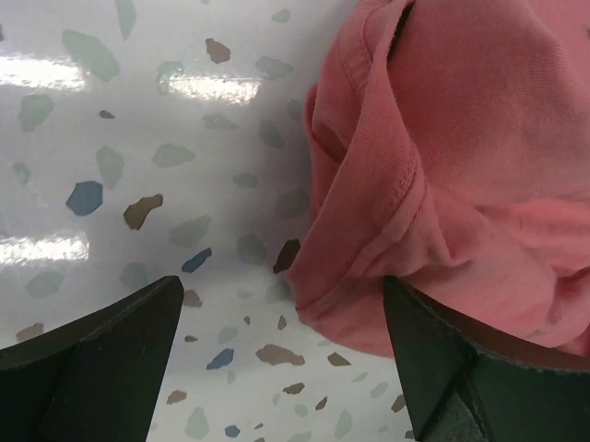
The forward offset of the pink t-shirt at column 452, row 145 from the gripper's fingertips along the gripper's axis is twenty-eight millimetres.
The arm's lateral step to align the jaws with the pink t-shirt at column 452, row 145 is sixty-four millimetres to the right.
